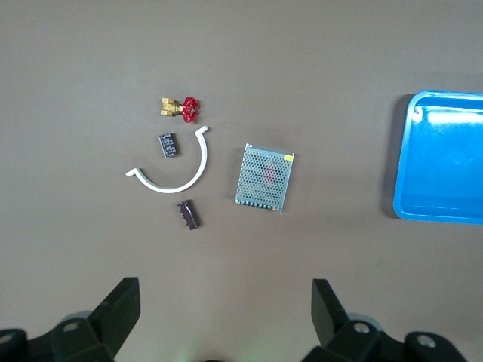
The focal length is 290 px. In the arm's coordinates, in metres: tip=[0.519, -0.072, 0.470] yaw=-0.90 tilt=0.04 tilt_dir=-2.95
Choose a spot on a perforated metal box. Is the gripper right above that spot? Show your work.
Perforated metal box: pixel (266, 166)
Spot straight below the gripper: (242, 187)
Offset right in the image: about 0.048 m
Offset up in the image: about 0.045 m
Image right, in the arm's axes = (cos(yaw), sin(yaw)) = (cos(-0.90), sin(-0.90)) = (0.622, -0.783)
Image up, in the arm's axes = (-sin(yaw), cos(yaw)) = (0.783, 0.622)
Move = offset right * image right + offset up * image up = 0.048 * (0.622, -0.783) + 0.045 * (0.783, 0.622) = (0.065, -0.010) m
Target = tip + move = (0.519, -0.072) + (0.065, -0.010) = (0.584, -0.082) m
Distance to move = sqrt(0.065^2 + (-0.010)^2) = 0.066 m
Lined up (within 0.02 m)? 0.066 >= 0.02, so no
